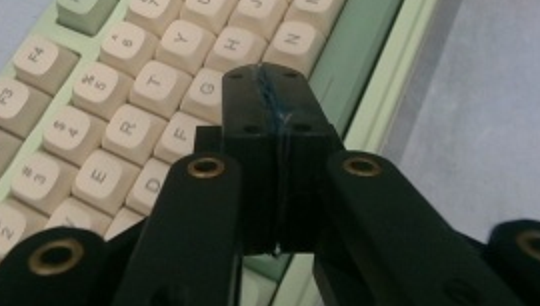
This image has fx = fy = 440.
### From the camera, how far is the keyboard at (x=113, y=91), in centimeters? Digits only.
15

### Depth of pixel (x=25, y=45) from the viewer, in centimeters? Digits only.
15

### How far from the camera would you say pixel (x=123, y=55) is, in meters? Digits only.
0.15

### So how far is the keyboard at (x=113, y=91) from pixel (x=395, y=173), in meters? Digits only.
0.10

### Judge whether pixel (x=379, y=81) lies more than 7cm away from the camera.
yes

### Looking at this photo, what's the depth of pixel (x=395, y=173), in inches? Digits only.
3

